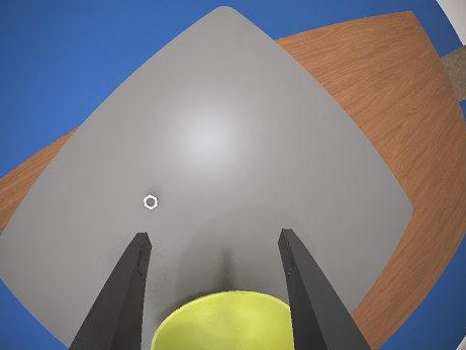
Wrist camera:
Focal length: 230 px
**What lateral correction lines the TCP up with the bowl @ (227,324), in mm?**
16 mm to the right

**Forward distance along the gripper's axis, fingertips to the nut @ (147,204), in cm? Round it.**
8 cm

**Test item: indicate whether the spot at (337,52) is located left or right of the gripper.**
right

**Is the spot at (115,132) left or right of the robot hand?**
left

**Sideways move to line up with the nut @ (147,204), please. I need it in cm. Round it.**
6 cm to the left

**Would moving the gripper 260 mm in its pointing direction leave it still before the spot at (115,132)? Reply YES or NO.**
NO

